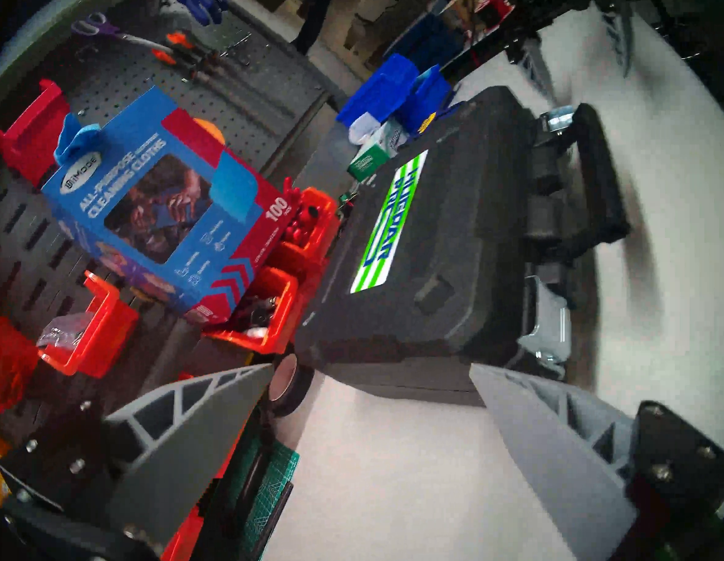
Which sits further from the lens, the spot at (532, 517) or the spot at (641, 274)? -> Of the spot at (641, 274) and the spot at (532, 517), the one with the larger depth is the spot at (641, 274).
Which sits further from the lens, the spot at (496, 346) or the spot at (83, 261)? -> Of the spot at (83, 261) and the spot at (496, 346), the one with the larger depth is the spot at (83, 261).
Which sits further from the lens, the spot at (224, 346) or the spot at (564, 142)? -> Of the spot at (564, 142) and the spot at (224, 346), the one with the larger depth is the spot at (224, 346).
